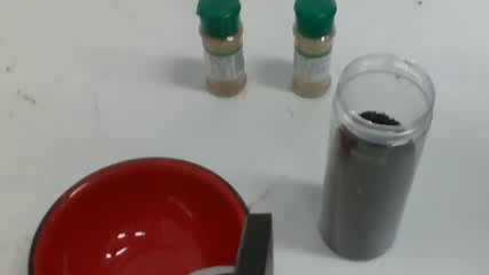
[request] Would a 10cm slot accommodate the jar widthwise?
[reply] Yes.
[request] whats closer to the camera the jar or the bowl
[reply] The jar.
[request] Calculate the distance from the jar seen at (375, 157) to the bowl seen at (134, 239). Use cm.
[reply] 22.0cm.
